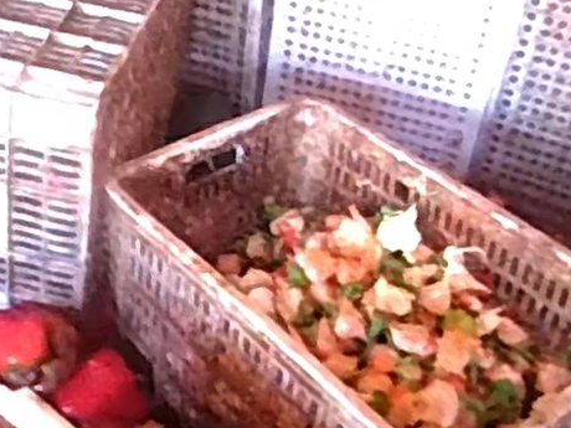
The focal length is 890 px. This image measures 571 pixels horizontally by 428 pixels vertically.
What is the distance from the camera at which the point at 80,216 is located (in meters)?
0.960

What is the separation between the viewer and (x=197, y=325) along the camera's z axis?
3.143ft

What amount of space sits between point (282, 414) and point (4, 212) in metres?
0.380

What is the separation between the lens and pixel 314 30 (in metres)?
1.394

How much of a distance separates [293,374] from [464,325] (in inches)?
10.06

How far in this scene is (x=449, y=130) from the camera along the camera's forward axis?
143.3 cm

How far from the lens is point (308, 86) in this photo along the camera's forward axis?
1.457 metres

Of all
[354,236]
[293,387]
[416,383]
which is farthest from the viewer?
[354,236]

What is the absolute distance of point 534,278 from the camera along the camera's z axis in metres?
1.038

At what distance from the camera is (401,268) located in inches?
41.79

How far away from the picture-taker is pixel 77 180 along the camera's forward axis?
935 millimetres

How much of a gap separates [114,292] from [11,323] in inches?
5.40

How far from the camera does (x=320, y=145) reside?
3.989ft

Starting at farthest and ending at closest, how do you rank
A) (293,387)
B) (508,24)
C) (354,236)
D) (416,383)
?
1. (508,24)
2. (354,236)
3. (416,383)
4. (293,387)

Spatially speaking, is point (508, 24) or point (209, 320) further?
point (508, 24)

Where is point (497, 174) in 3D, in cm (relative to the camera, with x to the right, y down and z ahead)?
(34.0, -6.5, 145.7)

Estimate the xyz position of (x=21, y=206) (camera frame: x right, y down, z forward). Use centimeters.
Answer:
(-29.2, -0.8, 97.5)

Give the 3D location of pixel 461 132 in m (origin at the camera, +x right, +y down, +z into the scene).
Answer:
(0.279, -0.131, 1.432)

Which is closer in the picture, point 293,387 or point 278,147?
point 293,387

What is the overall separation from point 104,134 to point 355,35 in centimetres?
56.1

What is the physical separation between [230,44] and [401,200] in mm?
482

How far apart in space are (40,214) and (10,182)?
5.0cm
